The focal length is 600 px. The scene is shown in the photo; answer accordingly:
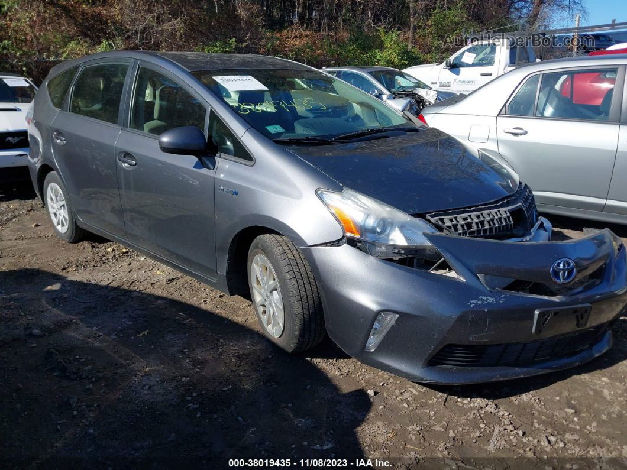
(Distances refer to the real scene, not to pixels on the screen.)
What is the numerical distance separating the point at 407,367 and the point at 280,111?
1.87 meters

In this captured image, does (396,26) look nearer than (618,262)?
No

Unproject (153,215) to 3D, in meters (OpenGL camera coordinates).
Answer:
(-1.09, 0.13, -4.10)

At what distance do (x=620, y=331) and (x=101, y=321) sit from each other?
10.9 ft

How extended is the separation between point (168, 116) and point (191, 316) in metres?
1.36

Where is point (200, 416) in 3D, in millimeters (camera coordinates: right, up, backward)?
(-558, -895, -2959)

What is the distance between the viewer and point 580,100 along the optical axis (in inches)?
209

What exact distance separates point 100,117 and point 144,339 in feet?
6.17

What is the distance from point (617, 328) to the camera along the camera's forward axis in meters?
3.75

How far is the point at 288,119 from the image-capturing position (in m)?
3.85

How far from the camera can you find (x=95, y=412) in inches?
118

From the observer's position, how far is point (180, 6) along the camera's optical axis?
661 inches

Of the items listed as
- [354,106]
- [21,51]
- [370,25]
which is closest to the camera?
[354,106]

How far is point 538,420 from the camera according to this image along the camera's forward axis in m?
2.89

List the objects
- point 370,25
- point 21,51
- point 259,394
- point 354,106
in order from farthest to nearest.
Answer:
point 370,25
point 21,51
point 354,106
point 259,394

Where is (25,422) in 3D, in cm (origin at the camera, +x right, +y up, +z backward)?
(-141, -92, -294)

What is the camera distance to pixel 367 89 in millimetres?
12000

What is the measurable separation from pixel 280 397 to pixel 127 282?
2.07 metres

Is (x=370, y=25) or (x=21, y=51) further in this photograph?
(x=370, y=25)

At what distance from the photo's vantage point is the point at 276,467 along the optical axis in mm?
2605

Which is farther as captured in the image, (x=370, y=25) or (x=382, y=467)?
(x=370, y=25)

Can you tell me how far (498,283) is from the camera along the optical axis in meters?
2.83

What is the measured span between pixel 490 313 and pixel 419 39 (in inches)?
941
